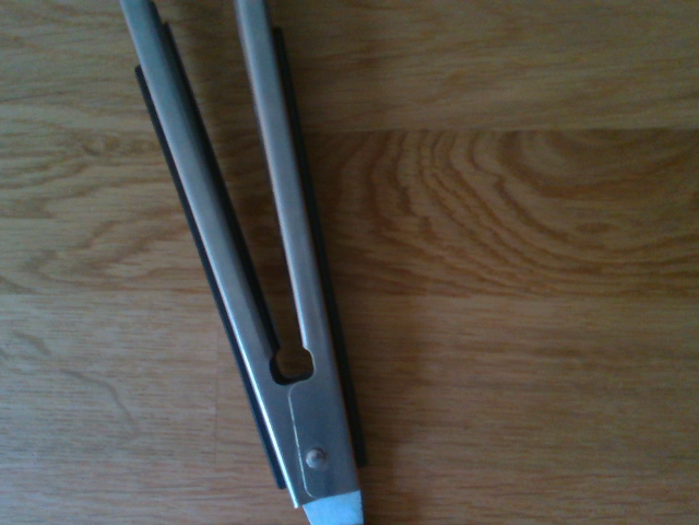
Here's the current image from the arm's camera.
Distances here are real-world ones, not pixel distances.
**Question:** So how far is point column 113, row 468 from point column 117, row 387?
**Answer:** 2.5 cm

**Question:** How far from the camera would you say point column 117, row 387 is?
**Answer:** 20.9 cm

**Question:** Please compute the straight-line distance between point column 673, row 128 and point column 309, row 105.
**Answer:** 11.2 cm

